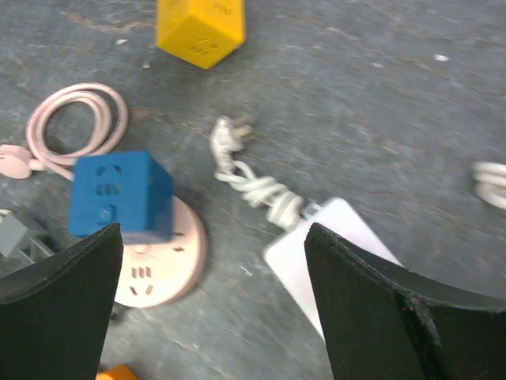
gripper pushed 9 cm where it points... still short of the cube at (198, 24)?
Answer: Yes
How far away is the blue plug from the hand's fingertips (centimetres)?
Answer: About 11.4 cm
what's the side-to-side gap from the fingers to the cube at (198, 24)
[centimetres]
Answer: 1.4 cm to the left
